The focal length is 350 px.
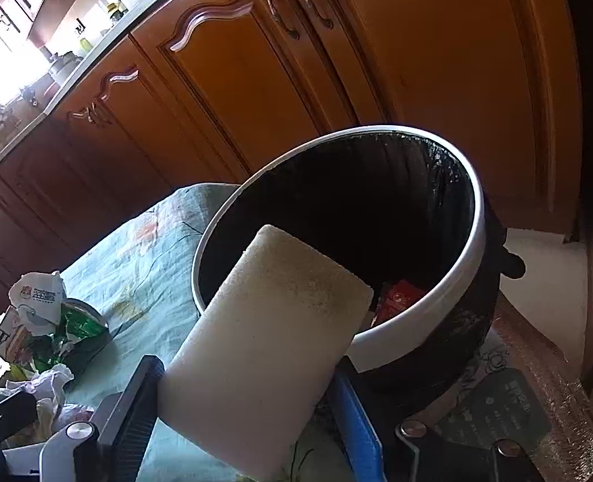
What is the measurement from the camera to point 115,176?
1.40 metres

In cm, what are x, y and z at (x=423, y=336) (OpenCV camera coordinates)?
(6.4, 4.5, 16.0)

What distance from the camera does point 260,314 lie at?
0.11 metres

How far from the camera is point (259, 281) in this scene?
11.8 cm

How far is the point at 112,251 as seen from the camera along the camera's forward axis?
392 mm

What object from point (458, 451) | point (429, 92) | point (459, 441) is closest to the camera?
point (458, 451)

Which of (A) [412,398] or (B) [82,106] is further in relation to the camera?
(B) [82,106]

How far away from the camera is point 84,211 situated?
1.43 m

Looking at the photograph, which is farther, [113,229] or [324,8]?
[113,229]

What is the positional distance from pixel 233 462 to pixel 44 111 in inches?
68.01

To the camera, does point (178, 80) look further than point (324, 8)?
Yes

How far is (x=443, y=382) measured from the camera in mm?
195

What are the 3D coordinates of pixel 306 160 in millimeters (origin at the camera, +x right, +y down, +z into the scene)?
(10, -72, 305)

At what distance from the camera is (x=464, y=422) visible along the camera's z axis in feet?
0.97

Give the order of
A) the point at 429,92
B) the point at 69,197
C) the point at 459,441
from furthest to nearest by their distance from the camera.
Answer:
the point at 69,197
the point at 429,92
the point at 459,441

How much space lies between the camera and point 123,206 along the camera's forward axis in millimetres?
1580

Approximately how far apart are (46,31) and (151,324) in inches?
85.94

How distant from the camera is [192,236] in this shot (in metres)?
0.33

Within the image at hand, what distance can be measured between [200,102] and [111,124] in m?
0.49

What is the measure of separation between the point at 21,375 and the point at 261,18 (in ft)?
2.26

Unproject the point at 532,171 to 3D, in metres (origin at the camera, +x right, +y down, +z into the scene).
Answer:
(0.466, -0.143, 0.560)

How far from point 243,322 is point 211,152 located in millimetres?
952

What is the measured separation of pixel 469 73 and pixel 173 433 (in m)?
0.63
